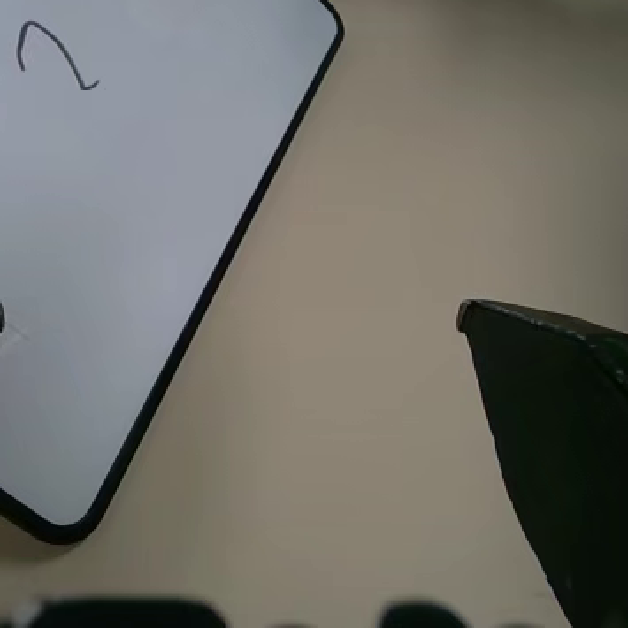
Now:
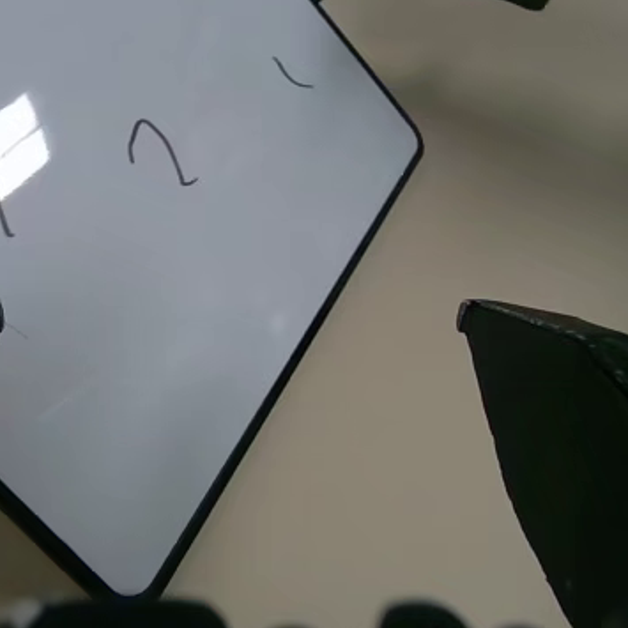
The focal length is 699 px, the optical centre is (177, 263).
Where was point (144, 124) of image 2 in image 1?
[32, 26]
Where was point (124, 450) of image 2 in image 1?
[44, 379]
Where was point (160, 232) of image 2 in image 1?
[61, 144]
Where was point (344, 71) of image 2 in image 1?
out of view
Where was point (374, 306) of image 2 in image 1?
[301, 202]
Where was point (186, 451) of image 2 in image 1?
[112, 373]
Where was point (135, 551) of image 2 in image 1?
[66, 481]
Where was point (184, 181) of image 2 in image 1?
[84, 85]
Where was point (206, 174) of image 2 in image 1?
[106, 76]
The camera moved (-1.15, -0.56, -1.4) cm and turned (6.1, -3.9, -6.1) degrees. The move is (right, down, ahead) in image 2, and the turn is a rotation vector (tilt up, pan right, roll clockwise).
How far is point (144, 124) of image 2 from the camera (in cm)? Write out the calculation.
Same point in image 1: (32, 26)
Lens distortion: small
Corrected for the turn = (32, 26) rotated by (-6.1, 3.9, 6.1) degrees = (106, 97)
Shift in x = 106 − 144 = -38 px
Pixels from centre = 106 − 177 = -71 px
Depth = (focal length × move right − pixels from centre × move ahead) / shift = (699 × (-1.15) − (-71) × (-1.4)) / (-38) = (-803.85 − 99.4) / (-38) = -903.25 / (-38) = 23.8 cm
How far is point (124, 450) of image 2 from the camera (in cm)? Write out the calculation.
Same point in image 1: (44, 379)
Lens distortion: small
Corrected for the turn = (44, 379) rotated by (-6.1, 3.9, 6.1) degrees = (75, 443)
Shift in x = 75 − 124 = -49 px
Pixels from centre = 75 − 177 = -102 px
Depth = (focal length × move right − pixels from centre × move ahead) / shift = (699 × (-1.15) − (-102) × (-1.4)) / (-49) = (-803.85 − 142.8) / (-49) = -946.65 / (-49) = 19.3 cm
